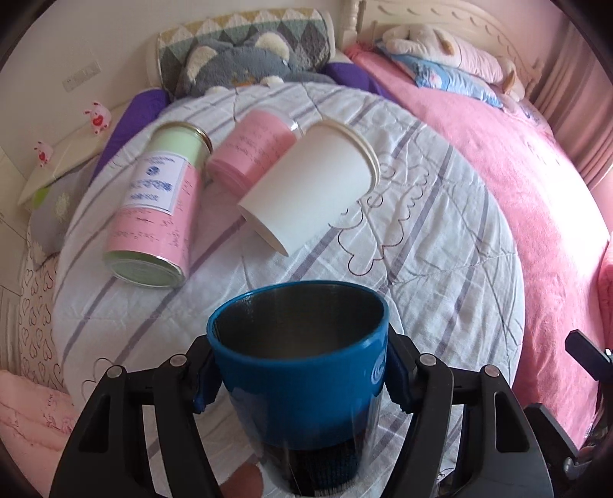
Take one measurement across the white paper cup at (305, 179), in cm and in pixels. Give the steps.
Real size ≈ 5.9 cm
Endpoints: (283, 156), (339, 215)
Apparent size = √((339 − 283)² + (215 − 156)²) = 81 px
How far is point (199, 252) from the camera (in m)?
0.18
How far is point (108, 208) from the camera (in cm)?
19.9
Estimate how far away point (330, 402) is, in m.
0.06
